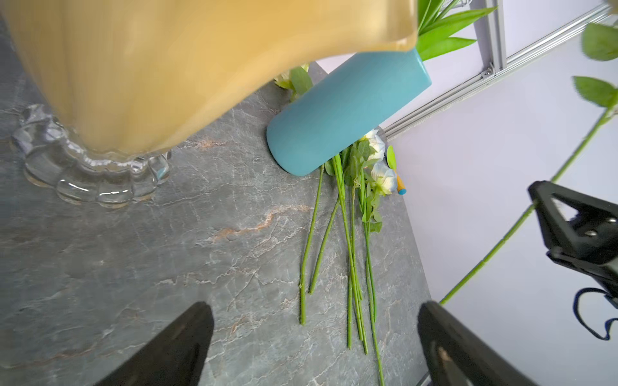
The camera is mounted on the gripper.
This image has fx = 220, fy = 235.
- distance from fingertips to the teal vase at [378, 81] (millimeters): 223
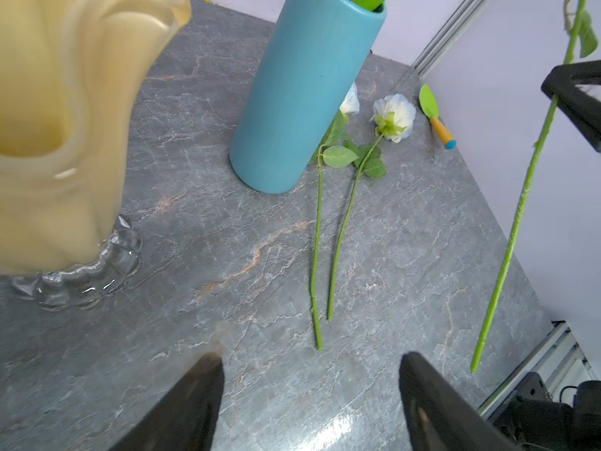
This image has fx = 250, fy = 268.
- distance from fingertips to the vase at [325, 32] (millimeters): 201
